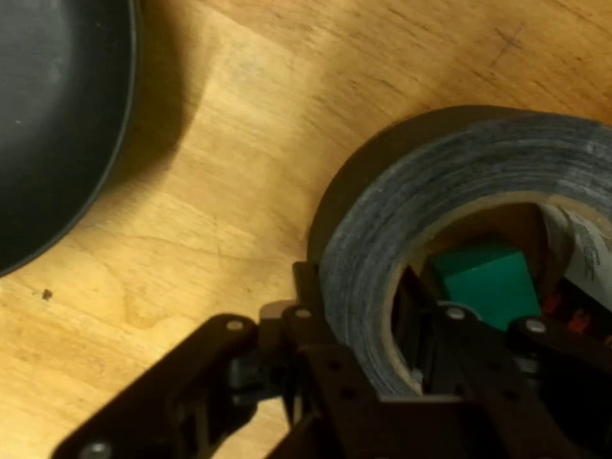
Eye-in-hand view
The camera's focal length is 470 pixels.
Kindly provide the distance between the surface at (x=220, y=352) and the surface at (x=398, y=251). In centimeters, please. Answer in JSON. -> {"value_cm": 7.0}
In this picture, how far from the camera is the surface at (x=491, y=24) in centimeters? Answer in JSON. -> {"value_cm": 18.4}
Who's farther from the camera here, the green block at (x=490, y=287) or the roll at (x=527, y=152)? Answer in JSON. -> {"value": "green block"}
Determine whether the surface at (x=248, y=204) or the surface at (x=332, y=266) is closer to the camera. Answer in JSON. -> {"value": "surface at (x=332, y=266)"}
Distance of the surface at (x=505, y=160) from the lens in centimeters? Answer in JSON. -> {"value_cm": 14.3}
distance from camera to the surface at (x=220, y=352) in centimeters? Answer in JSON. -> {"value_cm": 10.7}
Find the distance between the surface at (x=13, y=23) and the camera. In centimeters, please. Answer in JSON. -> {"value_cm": 17.4}
